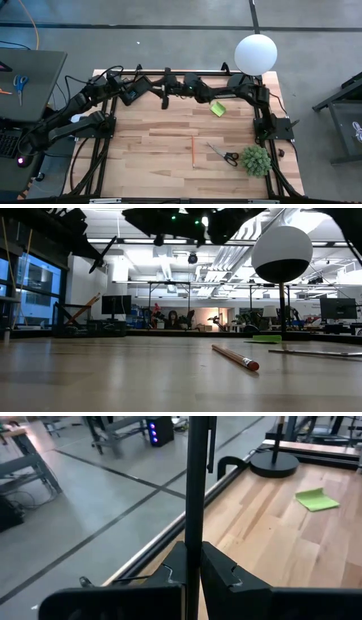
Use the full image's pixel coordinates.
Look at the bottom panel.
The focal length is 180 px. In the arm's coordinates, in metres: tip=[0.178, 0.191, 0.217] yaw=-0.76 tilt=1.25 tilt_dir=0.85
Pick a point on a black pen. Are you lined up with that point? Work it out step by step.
Black pen: pixel (197, 483)
Where the gripper would land if lowered vertically: (198, 551)
Offset right in the image ≈ 0.003 m
Offset up in the image ≈ 0.007 m
Image right, in the arm's axes = (cos(yaw), sin(yaw)) = (cos(-0.76), sin(-0.76)) = (0.725, -0.689)
Image up, in the arm's axes = (-sin(yaw), cos(yaw)) = (0.689, 0.725)
Move = offset right × image right + offset up × image up = 0.003 × (0.725, -0.689) + 0.007 × (0.689, 0.725) = (0.007, 0.003) m
New position = tip + move = (0.178, 0.191) + (0.007, 0.003) = (0.185, 0.194) m
Length of the move = √(0.007² + 0.003²) = 0.008 m
Lined up (within 0.02 m)? 0.008 < 0.02, so yes
